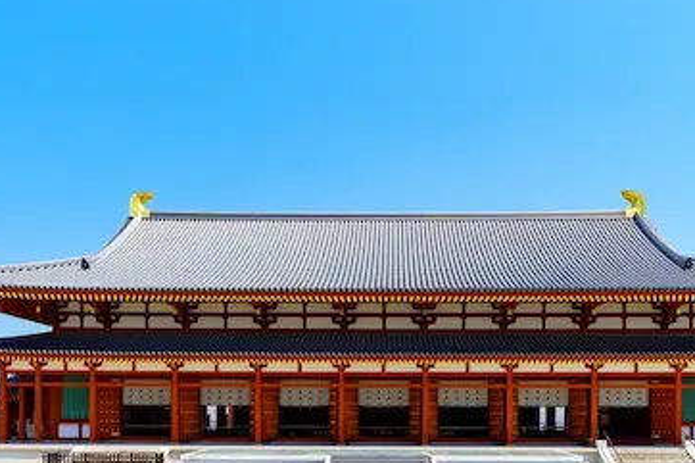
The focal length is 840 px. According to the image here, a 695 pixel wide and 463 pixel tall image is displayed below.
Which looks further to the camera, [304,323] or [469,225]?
[469,225]

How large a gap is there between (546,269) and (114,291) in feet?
56.3

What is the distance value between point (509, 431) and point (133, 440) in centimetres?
1426

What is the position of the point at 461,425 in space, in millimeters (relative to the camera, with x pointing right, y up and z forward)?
(4527, -7584, 33787)

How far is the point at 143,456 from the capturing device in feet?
97.3

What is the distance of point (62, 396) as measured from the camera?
3391cm

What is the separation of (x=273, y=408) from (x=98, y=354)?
23.2 ft

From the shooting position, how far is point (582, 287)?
31793 mm

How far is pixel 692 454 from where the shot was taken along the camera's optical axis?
1191 inches

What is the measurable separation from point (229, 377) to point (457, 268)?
10229 mm

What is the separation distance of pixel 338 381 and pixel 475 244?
1024 centimetres

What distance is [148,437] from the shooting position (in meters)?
34.0

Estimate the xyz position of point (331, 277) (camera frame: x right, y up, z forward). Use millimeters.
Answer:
(-629, -1878, 34876)

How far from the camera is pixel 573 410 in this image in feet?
110

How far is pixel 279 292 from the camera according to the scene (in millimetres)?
32466

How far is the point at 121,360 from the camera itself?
32.6m

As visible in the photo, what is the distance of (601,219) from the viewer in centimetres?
4134

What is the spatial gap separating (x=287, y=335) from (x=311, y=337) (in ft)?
3.30

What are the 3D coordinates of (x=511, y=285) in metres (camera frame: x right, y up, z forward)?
(6.33, -2.07, 32.45)

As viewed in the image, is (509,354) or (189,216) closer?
(509,354)

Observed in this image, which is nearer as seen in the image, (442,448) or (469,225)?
(442,448)
